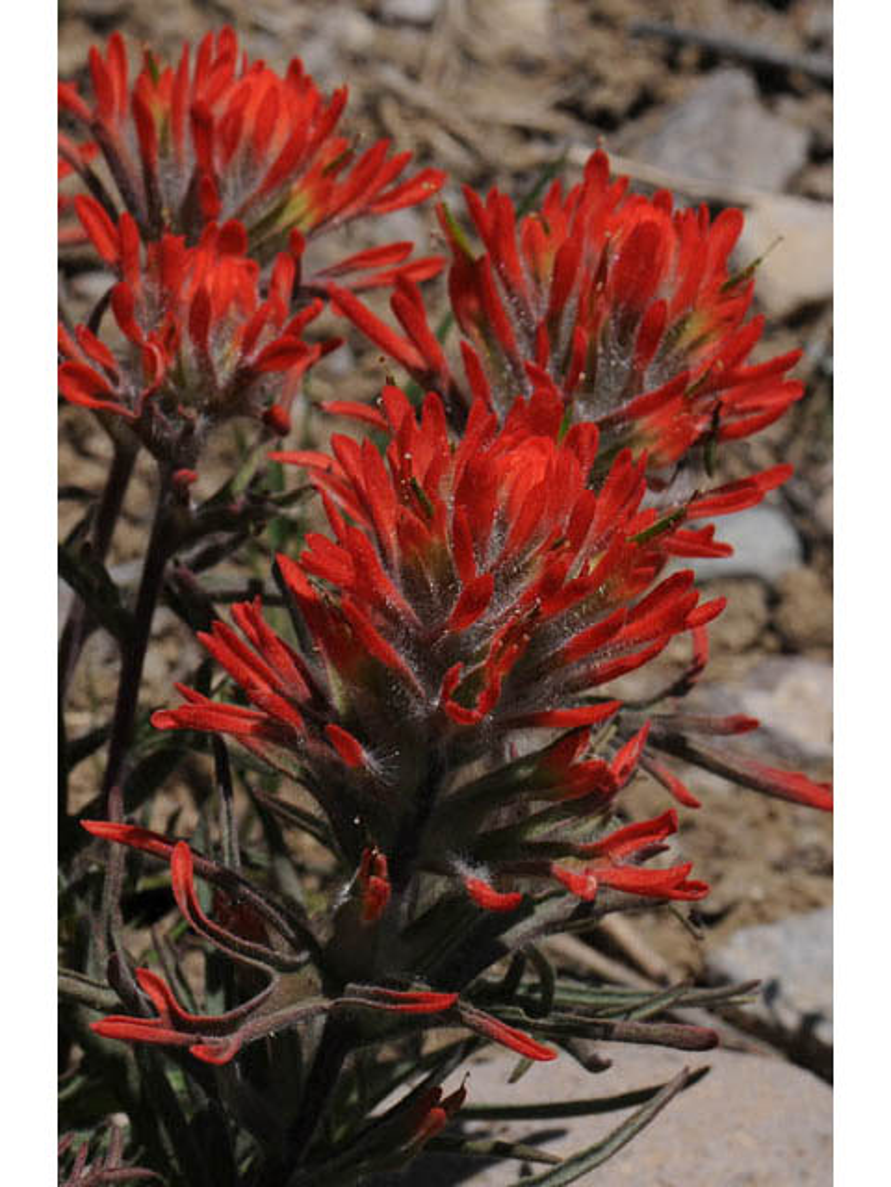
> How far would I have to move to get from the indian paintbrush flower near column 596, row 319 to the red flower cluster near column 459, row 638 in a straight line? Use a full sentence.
The indian paintbrush flower near column 596, row 319 and the red flower cluster near column 459, row 638 are 0.056 meters apart.
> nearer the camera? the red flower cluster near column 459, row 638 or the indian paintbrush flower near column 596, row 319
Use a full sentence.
Between the red flower cluster near column 459, row 638 and the indian paintbrush flower near column 596, row 319, the one that comes first in depth is the red flower cluster.
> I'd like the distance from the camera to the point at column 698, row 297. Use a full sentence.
Looking through the camera, the point at column 698, row 297 is about 0.290 meters away.
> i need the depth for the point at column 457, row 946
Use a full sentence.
Seen from the camera, the point at column 457, row 946 lies at a depth of 0.268 meters.
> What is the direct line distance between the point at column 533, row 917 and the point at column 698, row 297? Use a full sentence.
The straight-line distance between the point at column 533, row 917 and the point at column 698, row 297 is 0.078 meters.
